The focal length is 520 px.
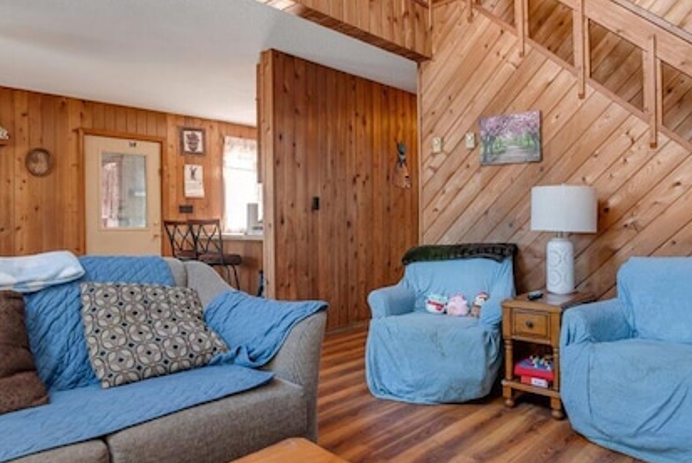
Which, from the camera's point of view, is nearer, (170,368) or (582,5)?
(170,368)

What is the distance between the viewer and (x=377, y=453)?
223cm

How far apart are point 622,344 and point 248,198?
231 inches

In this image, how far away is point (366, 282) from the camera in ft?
16.4

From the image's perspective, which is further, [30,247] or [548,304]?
[30,247]

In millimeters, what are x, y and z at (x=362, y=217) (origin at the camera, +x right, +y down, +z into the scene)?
(162, -140, 4966)

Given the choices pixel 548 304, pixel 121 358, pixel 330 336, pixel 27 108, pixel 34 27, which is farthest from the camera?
pixel 27 108

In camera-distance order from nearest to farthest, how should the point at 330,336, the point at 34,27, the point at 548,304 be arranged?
the point at 548,304, the point at 34,27, the point at 330,336

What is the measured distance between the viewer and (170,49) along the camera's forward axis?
4.06m

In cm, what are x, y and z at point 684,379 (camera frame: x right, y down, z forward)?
(133, 58, 203)

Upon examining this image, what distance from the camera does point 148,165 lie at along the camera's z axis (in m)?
6.30

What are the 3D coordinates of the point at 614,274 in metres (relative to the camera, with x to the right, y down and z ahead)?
(1.59, 0.25, 3.05)

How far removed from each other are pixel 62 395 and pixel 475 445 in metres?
1.67

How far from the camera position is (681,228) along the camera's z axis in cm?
281

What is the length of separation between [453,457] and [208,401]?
1.11 meters

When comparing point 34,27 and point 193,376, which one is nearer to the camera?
point 193,376

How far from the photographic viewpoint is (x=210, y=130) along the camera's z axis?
6.94 m

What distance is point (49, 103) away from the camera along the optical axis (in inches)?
216

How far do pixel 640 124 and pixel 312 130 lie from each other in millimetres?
2499

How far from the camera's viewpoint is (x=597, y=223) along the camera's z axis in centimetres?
304

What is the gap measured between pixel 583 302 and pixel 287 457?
208 centimetres

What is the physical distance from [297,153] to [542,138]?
1.94m

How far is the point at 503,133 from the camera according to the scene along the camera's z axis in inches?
136
